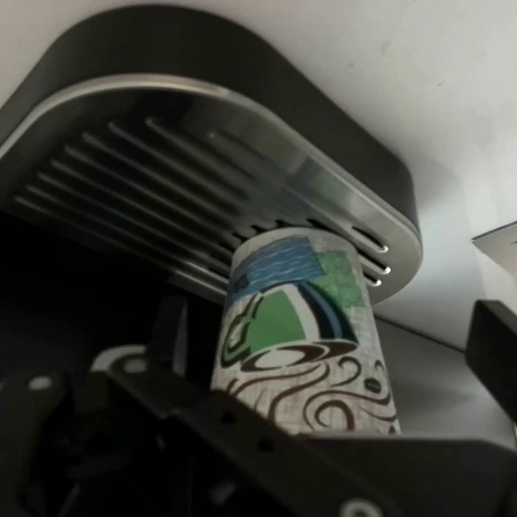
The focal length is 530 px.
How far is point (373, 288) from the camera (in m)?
0.270
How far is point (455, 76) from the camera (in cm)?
20.4
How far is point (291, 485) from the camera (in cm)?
7.3
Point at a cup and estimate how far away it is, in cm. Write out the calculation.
Location: (299, 324)
Edge pixels: (220, 329), (377, 332)
Span in pixels = √((377 − 220)² + (332 − 329)²) = 157 px
Physical span ≈ 6.2 cm
Distance from the camera = focal length × physical span / span in pixels = 530 × 6.2 / 157 = 20.9 cm
